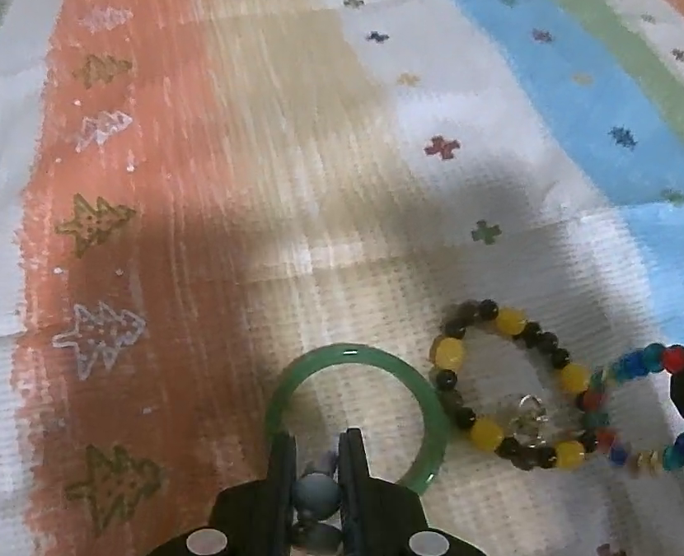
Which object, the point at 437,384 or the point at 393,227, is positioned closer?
the point at 437,384

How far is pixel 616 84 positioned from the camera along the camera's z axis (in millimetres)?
339

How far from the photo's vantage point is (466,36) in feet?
1.12

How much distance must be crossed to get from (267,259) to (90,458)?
0.12 metres

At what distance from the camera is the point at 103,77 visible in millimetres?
293

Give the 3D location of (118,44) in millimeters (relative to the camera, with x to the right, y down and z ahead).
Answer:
(-157, -172, 312)

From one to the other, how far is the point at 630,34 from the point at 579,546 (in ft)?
1.49

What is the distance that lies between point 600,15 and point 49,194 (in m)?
0.49

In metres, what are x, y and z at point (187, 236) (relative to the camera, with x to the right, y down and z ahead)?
(-0.074, -0.021, 0.235)

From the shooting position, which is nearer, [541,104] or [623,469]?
[623,469]

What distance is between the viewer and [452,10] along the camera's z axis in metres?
0.36

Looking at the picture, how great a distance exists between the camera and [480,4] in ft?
1.23

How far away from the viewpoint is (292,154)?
267 mm

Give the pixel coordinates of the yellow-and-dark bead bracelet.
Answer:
(504,386)

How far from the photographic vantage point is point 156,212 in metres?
0.24

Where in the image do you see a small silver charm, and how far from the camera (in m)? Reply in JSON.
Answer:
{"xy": [527, 419], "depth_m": 0.204}

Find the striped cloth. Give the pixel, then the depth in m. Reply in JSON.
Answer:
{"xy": [554, 53], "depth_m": 0.347}

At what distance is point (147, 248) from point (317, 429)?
11.7 centimetres

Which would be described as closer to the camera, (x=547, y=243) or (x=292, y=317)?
(x=292, y=317)

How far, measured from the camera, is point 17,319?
0.20m

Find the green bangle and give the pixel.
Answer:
(359, 415)
